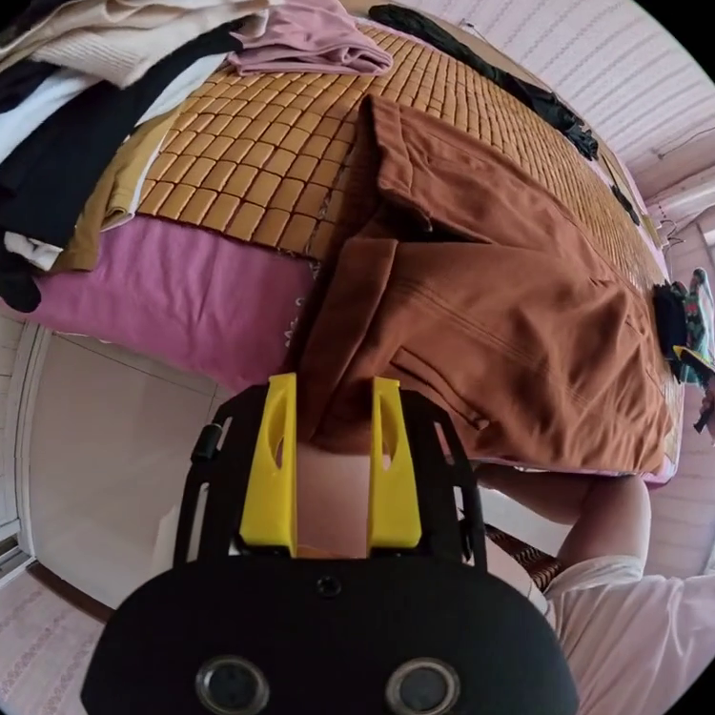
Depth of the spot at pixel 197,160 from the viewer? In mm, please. 232 mm
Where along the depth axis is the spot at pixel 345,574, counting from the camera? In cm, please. 4.5 cm
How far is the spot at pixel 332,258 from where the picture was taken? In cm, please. 25.7 cm
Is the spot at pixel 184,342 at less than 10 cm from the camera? no
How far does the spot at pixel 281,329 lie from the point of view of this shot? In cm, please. 24.4 cm
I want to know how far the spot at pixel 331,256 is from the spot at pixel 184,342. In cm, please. 17.0 cm
